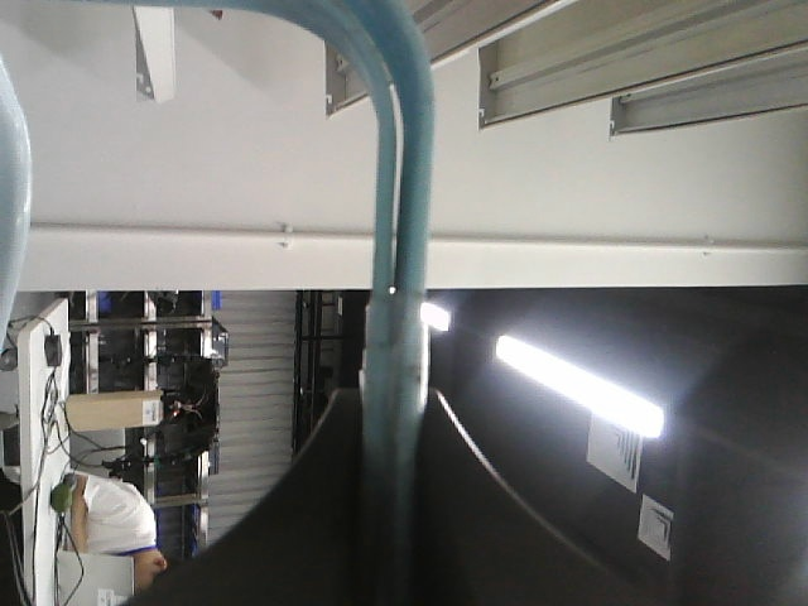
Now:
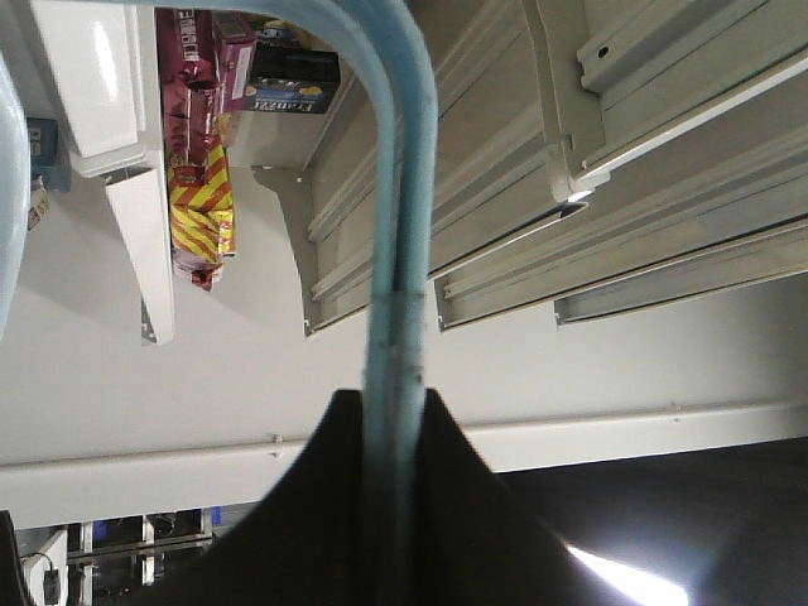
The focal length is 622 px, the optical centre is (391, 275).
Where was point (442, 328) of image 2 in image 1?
[482, 125]
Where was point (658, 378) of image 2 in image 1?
[698, 208]
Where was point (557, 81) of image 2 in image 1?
out of view
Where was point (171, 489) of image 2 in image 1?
[173, 267]
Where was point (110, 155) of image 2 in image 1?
out of view
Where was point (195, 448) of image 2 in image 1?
[199, 229]
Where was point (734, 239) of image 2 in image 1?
out of view
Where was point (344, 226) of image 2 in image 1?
out of view
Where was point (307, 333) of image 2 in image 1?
[328, 111]
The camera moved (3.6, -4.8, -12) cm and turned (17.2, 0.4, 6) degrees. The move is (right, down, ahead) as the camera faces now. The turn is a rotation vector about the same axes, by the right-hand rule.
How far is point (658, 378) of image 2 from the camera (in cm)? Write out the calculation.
Same point in image 1: (698, 208)
Lens distortion: small
With the camera's turn undone = (698, 208) rotated by (-17.2, -0.4, -6) degrees = (695, 364)
Shift in x = 695 - 658 = 37 px
Pixels from centre = 695 - 391 = 304 px
Depth = (focal length * move right - pixels from centre * move ahead) / shift = (622 * 3.6 - 304 * (-12)) / 37 = (2239.2 - (-3648)) / 37 = 5887.2 / 37 = 159.1 cm
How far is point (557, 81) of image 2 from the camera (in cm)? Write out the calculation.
Same point in image 1: out of view, so can't triangulate
Depth: about 40.9 cm
